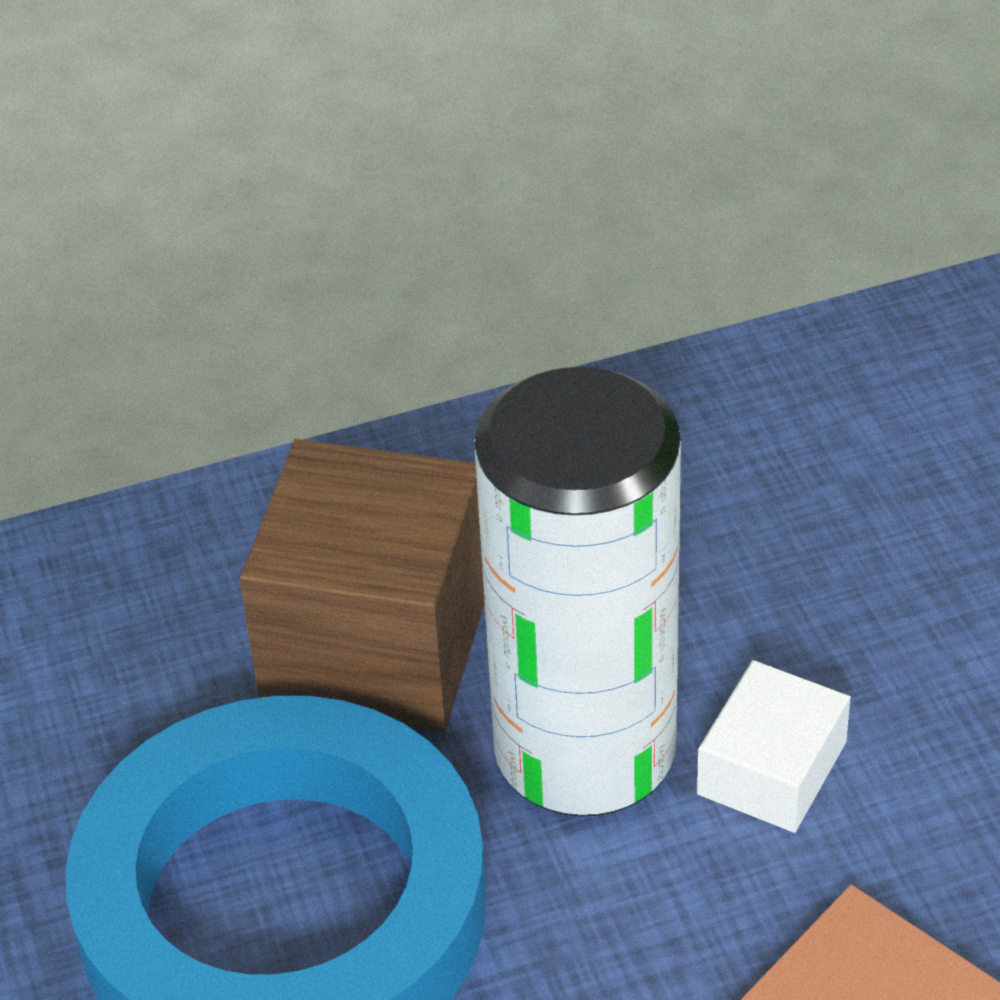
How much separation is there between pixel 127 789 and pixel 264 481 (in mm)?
147

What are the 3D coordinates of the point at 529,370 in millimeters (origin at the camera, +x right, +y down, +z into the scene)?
(25, -109, 2224)

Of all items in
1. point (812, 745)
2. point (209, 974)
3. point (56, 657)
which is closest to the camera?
point (209, 974)

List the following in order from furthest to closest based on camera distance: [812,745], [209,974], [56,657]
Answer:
[56,657] → [812,745] → [209,974]

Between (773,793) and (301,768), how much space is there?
134 mm

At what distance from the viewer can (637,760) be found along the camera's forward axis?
2.437ft

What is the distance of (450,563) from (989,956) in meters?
0.185

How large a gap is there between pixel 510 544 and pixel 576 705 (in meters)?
0.060

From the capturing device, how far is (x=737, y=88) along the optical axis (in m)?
2.478

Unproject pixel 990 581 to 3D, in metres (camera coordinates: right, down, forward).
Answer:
(0.151, 0.025, 0.815)

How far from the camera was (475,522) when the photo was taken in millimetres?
783

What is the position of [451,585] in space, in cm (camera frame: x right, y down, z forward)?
(-1.4, 2.5, 76.0)

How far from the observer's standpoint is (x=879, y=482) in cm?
84.6

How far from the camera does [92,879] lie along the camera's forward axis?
72.1 centimetres

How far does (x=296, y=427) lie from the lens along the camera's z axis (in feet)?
7.178

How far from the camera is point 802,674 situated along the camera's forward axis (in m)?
0.793

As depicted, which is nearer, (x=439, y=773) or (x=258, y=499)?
(x=439, y=773)

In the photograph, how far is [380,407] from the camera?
220.0 cm

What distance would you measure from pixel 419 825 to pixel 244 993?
0.228ft

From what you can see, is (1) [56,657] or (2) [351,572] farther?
(1) [56,657]

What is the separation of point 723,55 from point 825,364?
1675 mm

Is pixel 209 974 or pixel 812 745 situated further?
pixel 812 745

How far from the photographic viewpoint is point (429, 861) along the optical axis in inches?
28.39
